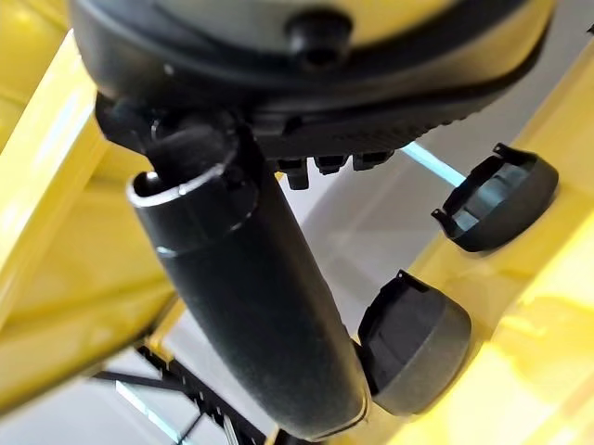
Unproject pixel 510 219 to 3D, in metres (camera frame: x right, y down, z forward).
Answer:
(0.226, -0.010, 0.293)

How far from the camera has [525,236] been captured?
28.7 cm

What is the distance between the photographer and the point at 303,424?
7.8 cm

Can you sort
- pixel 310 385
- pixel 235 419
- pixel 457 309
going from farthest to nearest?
pixel 235 419, pixel 457 309, pixel 310 385

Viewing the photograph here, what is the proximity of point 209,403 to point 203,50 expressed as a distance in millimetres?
790

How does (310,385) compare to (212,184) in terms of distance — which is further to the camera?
(310,385)

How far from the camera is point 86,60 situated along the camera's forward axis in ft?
0.166

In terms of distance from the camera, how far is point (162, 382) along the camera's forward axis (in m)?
0.648

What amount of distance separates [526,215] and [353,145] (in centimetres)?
31.0

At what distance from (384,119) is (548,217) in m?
0.318

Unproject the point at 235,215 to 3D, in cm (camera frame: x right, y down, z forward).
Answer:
(-1.1, -0.3, 5.3)

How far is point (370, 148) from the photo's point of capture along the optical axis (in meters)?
0.074

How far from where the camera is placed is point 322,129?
2.43 inches

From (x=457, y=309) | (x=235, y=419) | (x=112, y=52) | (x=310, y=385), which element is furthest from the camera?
(x=235, y=419)

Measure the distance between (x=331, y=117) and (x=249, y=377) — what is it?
0.206 ft

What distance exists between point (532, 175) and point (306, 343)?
335 mm

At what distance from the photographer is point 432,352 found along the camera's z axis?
0.789 feet

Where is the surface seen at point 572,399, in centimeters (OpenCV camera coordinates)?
(15.8, 9.7, 15.5)

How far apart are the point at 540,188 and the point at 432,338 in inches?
7.64

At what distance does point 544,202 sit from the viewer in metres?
0.285

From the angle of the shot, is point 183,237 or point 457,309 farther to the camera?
point 457,309

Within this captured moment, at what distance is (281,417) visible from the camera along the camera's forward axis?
77mm

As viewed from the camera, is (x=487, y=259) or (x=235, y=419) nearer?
(x=487, y=259)
